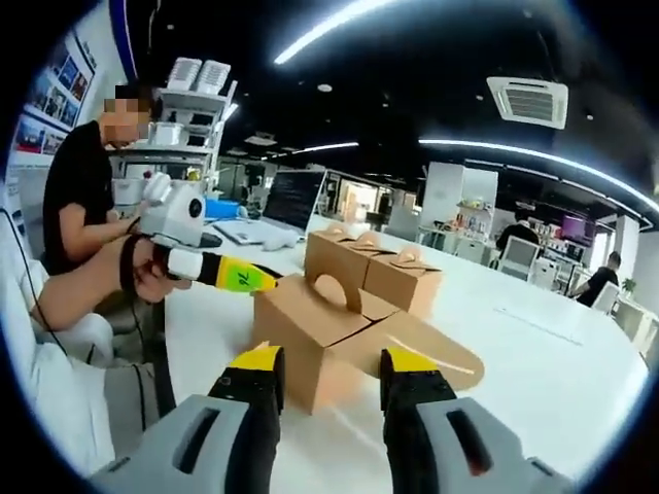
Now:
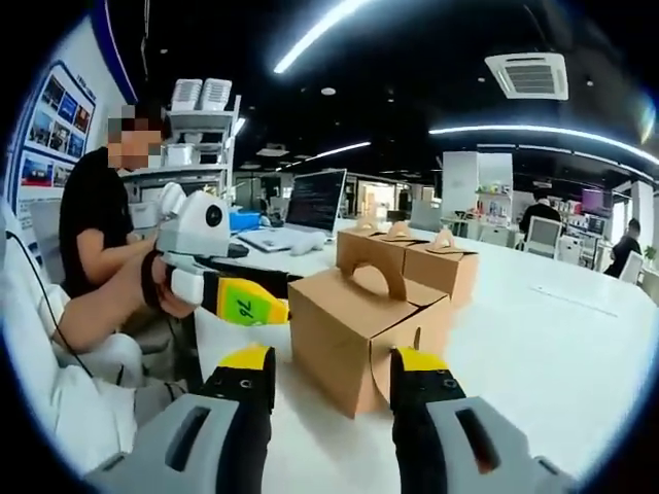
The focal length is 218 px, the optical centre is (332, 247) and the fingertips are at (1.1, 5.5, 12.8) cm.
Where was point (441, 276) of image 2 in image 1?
[399, 290]
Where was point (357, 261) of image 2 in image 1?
[321, 269]
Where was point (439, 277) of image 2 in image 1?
[397, 291]
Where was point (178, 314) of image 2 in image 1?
[152, 298]
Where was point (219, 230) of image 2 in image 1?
[198, 221]
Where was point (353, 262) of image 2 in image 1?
[317, 269]
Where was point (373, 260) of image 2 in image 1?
[335, 269]
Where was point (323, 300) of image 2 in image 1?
[285, 305]
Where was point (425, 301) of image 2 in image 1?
[379, 315]
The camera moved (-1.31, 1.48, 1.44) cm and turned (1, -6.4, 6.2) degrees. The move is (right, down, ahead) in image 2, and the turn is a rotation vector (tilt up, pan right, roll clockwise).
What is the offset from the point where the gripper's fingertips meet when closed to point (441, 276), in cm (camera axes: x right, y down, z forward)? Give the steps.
In image 1: (399, 290)
Lens distortion: too large to triangulate
Depth by eye ≈ 27.9 cm
Right of the camera ≈ 15.3 cm
Down from the camera ≈ 4.0 cm
From the fingertips = (right, down, depth) - fingertips = (15.3, 4.0, 27.9) - (1.1, 5.5, 12.8) = (14.2, -1.5, 15.1) cm
If I closed now, would that point be between the fingertips? no
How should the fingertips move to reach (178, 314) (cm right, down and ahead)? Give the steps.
In image 1: (152, 298)
Lens distortion: too large to triangulate
Depth by eye ≈ 17.6 cm
Right of the camera ≈ -16.0 cm
Down from the camera ≈ 6.9 cm
From the fingertips = (right, down, depth) - fingertips = (-16.0, 6.9, 17.6) - (1.1, 5.5, 12.8) = (-17.1, 1.4, 4.8) cm
If I closed now, would that point be between the fingertips? no
